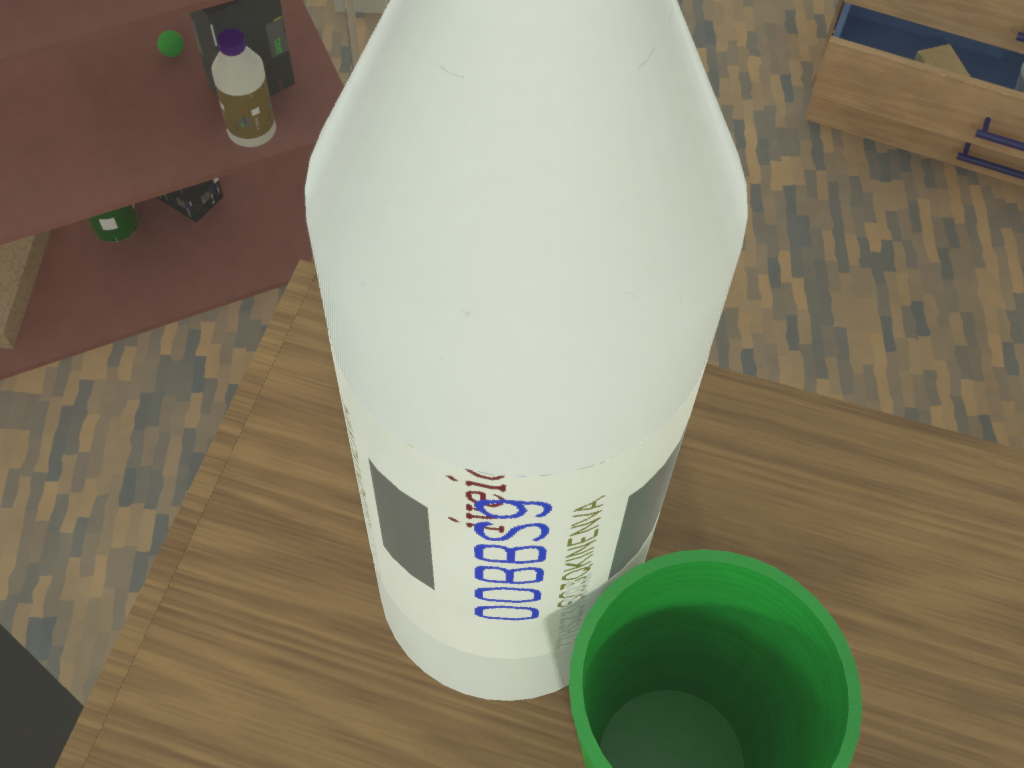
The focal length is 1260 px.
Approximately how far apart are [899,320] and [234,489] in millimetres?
1518

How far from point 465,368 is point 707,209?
45mm

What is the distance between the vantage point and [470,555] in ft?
0.88

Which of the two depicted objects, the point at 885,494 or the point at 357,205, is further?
the point at 885,494

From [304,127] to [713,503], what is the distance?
1.26 m

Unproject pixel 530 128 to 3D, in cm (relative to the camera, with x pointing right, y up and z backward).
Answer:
(0.3, 3.5, -17.3)

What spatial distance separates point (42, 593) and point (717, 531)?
52.61 inches

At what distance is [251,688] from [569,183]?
231 mm

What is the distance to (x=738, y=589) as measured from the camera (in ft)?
1.01

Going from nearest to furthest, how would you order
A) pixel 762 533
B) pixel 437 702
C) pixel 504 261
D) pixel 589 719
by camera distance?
pixel 504 261
pixel 589 719
pixel 437 702
pixel 762 533

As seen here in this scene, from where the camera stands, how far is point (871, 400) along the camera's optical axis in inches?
67.07

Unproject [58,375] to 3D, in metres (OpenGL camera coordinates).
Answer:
(-0.607, 0.011, -1.693)

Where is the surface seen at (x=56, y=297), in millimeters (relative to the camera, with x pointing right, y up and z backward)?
(-628, 119, -1742)

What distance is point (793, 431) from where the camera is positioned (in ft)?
1.33

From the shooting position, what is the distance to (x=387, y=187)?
0.619 feet

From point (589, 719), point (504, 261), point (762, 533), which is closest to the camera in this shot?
point (504, 261)

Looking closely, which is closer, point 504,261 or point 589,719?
point 504,261

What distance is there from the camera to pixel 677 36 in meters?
0.18

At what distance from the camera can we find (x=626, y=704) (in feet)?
1.17

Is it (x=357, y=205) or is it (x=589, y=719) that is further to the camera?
(x=589, y=719)

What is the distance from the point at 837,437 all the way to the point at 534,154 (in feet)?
0.84

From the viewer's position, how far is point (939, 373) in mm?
1727

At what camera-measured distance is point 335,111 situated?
8.14 inches
